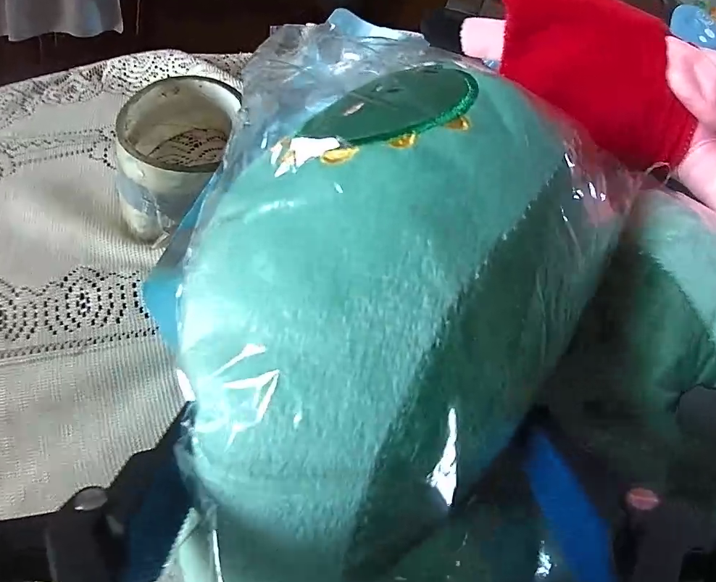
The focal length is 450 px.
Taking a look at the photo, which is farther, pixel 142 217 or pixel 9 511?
pixel 142 217

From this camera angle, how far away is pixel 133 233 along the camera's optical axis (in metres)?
0.213

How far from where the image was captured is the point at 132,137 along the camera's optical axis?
0.715 ft

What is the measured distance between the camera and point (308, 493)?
0.074 meters

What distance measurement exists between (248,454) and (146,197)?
16.2cm

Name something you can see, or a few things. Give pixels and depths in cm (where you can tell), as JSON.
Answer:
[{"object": "large green plush toy", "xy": [364, 306], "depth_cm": 7.8}, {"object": "red dress", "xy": [605, 70], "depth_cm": 16.7}, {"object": "glass jar", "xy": [172, 154]}]

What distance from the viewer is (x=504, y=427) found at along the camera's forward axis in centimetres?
8.9

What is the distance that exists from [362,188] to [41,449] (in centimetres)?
16.3

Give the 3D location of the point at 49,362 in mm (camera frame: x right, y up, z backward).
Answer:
(-136, -31, -160)

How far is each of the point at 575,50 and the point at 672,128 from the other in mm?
63

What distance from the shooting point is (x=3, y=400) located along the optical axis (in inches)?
5.63

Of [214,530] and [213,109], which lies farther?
[213,109]

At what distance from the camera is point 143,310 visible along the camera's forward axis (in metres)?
0.190

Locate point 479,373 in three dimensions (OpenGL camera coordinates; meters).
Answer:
(0.023, -0.016, -0.082)

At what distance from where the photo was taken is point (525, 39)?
0.577ft

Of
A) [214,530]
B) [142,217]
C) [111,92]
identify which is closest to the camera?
[214,530]

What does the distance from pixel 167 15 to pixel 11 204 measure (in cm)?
159.5

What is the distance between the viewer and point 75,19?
78.2cm
